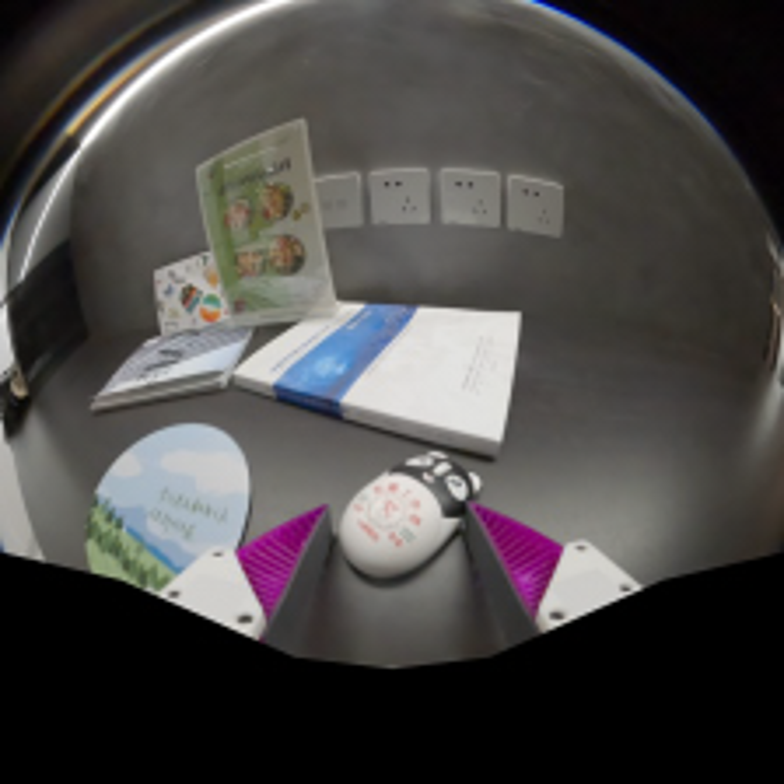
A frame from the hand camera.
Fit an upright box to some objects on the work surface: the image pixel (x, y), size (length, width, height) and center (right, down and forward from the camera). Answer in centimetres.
- white panda computer mouse: [414, 505]; [9.4, 4.8, 5.1]; [1.4, 7.7, 17.5] cm

